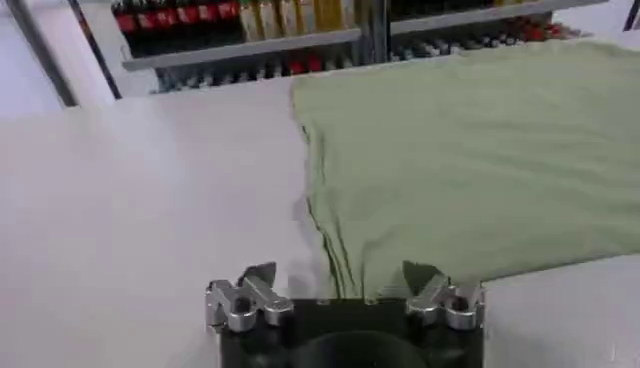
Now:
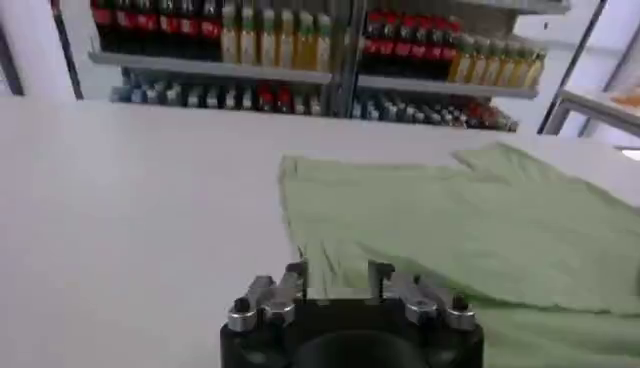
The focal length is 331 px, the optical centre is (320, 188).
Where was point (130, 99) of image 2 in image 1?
hidden
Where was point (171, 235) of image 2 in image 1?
[207, 214]
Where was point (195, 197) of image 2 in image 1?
[229, 172]
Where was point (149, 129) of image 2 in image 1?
[177, 115]
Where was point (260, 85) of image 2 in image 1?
[289, 58]
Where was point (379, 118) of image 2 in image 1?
hidden
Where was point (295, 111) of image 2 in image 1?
hidden
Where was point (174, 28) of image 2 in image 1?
[193, 17]
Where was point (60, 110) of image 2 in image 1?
[95, 114]
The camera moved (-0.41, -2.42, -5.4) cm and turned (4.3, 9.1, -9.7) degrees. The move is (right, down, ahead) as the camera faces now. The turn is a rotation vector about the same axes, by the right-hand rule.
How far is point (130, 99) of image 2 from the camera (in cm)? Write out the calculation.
In image 1: hidden, so can't triangulate
Depth by eye ≈ 128.0 cm
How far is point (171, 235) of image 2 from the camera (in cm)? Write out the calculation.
In image 1: (207, 214)
Lens distortion: small
With the camera's turn undone = (207, 214) rotated by (-4.3, -9.1, 9.7) degrees = (138, 216)
Disparity in x = 138 - 171 = -33 px
Pixels from centre = 138 - 320 = -182 px
Depth = (focal length × move right - pixels from centre × move ahead) / disparity = (331 × (-0.41) - (-182) × (-5.4)) / (-33) = (-135.71 - 982.8) / (-33) = -1118.51 / (-33) = 33.9 cm
